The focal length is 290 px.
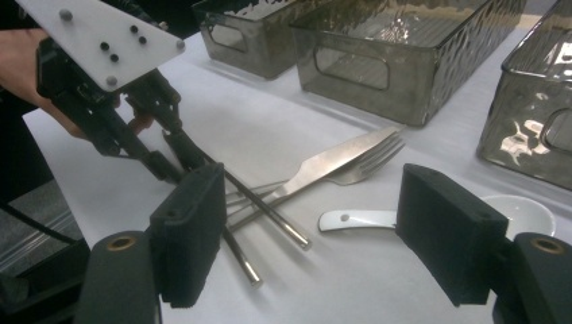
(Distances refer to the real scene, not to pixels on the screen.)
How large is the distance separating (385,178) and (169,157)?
214mm

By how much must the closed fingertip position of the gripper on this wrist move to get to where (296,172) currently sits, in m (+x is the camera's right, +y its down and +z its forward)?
(0.000, 0.002, 0.144)

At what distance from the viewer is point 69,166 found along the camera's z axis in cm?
32.6

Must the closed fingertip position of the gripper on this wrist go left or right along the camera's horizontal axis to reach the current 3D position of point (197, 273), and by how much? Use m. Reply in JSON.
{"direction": "left", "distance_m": 0.031}

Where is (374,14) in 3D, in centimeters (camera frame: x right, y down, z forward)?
(12.1, -20.2, 39.8)

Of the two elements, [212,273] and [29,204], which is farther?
[29,204]

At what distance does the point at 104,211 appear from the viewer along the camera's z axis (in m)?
0.265

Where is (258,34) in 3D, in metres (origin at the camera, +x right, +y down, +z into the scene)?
(-0.032, -0.148, 0.339)

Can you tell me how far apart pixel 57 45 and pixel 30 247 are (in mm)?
1320

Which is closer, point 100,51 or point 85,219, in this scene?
point 100,51

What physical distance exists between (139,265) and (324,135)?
239 mm

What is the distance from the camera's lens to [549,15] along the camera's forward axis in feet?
0.705

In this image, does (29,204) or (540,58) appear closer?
(540,58)

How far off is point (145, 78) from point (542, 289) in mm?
254

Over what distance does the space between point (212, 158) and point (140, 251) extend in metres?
0.233

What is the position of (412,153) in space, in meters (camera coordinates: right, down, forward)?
(0.107, -0.007, 0.247)

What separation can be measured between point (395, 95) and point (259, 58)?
0.605 feet

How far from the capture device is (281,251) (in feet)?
0.669

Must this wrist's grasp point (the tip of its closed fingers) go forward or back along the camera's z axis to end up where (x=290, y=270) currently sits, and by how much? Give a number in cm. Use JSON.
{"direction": "forward", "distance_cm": 8.1}

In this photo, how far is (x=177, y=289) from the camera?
71 millimetres

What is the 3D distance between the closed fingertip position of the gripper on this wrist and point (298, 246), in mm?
106

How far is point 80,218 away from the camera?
0.266 meters

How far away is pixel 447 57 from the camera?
23.3 centimetres

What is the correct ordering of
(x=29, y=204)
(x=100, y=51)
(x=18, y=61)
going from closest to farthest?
(x=100, y=51), (x=18, y=61), (x=29, y=204)

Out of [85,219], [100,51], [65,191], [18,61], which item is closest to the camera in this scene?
[100,51]

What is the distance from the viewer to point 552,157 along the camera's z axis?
0.622 ft

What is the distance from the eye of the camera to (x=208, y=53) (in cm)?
45.7
